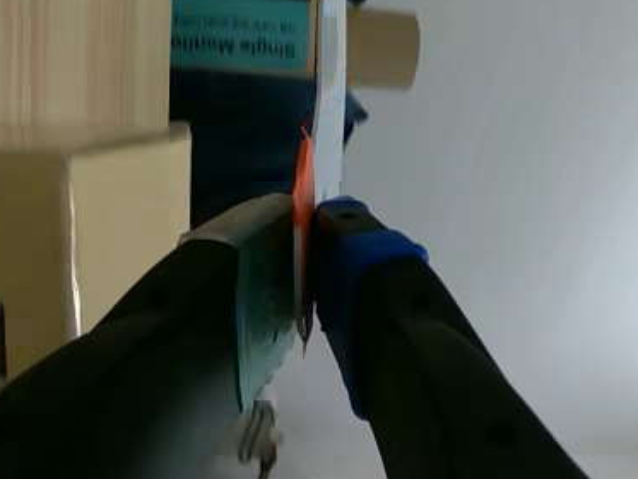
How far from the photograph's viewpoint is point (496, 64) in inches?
45.54

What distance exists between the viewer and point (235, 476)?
9.065ft

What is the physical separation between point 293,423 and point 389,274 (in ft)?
8.637

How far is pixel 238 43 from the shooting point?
0.607m

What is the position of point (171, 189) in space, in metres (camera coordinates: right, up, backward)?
(-0.052, 0.018, -0.245)

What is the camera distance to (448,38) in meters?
1.126

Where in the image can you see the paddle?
(329, 55)

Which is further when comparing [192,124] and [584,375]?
[584,375]

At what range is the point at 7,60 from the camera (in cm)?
32.9

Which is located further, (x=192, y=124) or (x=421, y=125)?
(x=421, y=125)

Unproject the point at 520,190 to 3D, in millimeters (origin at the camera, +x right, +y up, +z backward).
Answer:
(436, 105, -1416)

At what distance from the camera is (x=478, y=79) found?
3.908ft

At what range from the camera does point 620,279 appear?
5.317 ft

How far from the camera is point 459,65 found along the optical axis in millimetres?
1171

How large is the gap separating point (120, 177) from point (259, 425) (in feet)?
7.145

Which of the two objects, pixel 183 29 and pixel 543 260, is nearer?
pixel 183 29

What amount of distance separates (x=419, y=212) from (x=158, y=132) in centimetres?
130.2

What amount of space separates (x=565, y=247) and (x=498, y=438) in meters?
1.589
